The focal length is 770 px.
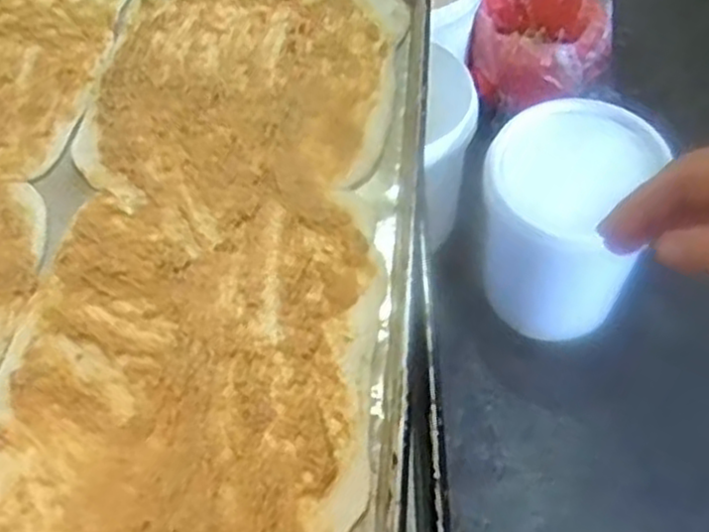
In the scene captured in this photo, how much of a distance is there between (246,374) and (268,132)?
0.529 feet

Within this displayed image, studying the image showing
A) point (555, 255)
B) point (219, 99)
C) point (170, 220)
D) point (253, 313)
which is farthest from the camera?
point (555, 255)

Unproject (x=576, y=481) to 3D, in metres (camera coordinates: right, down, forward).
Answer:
(0.395, 0.383, 1.341)

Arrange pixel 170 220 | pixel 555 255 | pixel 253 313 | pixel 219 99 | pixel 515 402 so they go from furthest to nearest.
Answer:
pixel 515 402 → pixel 555 255 → pixel 219 99 → pixel 170 220 → pixel 253 313

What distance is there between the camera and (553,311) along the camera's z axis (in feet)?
4.722

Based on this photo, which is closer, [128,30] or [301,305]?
[301,305]

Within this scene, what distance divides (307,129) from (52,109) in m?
0.159

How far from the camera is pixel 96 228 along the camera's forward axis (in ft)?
1.426

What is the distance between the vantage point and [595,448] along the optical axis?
138.4 cm

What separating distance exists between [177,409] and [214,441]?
0.025 meters

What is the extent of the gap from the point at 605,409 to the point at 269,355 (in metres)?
1.180

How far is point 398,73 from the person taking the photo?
49.2cm

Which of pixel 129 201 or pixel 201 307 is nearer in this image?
pixel 201 307

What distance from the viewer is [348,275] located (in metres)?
0.410

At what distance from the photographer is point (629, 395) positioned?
1.413 m

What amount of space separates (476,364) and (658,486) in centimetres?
39.6

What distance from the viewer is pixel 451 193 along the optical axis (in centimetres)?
149.3

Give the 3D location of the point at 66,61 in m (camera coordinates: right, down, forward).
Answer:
(-0.183, -0.131, 0.511)

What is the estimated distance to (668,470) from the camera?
1.342 meters

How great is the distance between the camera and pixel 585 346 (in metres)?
1.467

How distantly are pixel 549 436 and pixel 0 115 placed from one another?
3.766 ft

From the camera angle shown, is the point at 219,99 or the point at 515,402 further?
the point at 515,402

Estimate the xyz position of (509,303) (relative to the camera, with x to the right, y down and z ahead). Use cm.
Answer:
(30.4, 7.3, 149.2)
